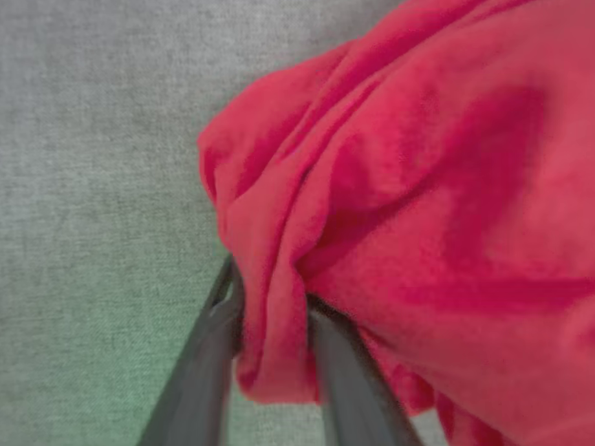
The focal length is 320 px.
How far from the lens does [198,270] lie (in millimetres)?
115

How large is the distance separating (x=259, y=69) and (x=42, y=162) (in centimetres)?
8.4

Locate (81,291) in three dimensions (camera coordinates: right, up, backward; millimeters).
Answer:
(-77, -25, -107)

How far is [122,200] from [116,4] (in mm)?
70

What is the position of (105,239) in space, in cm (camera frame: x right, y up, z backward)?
(-6.9, -0.6, -10.9)

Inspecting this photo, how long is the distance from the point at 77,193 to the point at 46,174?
12 mm

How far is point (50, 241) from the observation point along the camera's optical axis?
10.5 cm

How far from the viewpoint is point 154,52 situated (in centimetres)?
10.8

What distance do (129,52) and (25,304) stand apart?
97 mm

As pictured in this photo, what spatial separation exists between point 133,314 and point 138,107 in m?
0.07

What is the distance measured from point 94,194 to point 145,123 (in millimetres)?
32

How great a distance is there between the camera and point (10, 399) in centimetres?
10.3

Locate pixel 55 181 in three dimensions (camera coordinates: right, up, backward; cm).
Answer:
(-8.5, 1.5, -10.5)

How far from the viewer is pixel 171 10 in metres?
0.11

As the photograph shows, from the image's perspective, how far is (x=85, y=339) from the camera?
0.11m

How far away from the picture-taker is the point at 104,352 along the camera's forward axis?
0.11m

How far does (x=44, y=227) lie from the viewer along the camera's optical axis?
10.5cm

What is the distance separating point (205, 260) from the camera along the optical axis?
0.12 m
